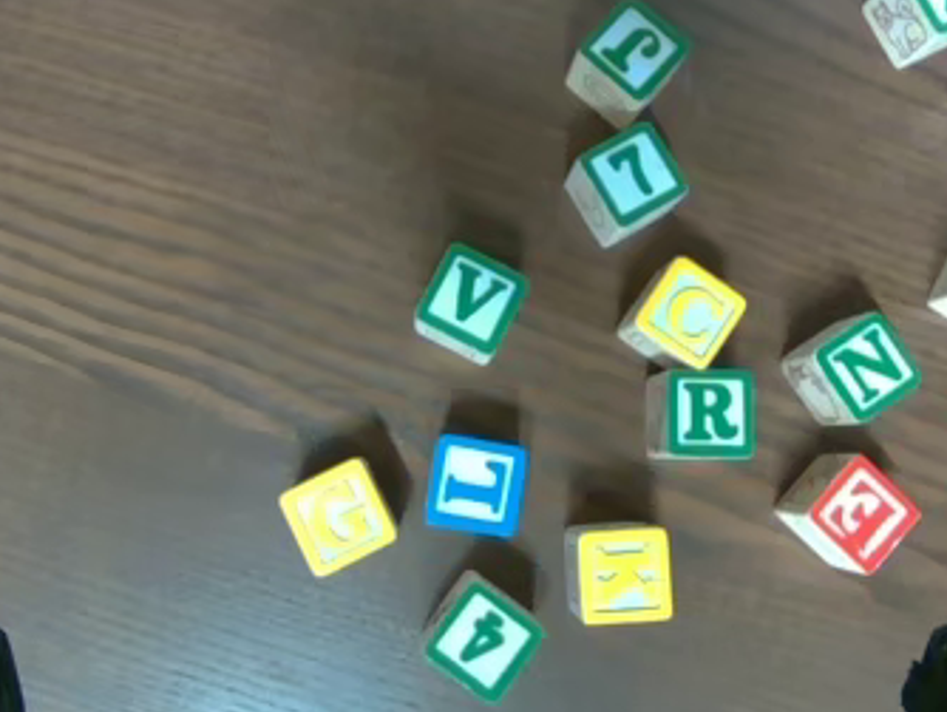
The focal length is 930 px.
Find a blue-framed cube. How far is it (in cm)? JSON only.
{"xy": [480, 466], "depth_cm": 30.7}
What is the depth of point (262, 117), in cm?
35.0
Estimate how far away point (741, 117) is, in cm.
35.9
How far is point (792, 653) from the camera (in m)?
0.335
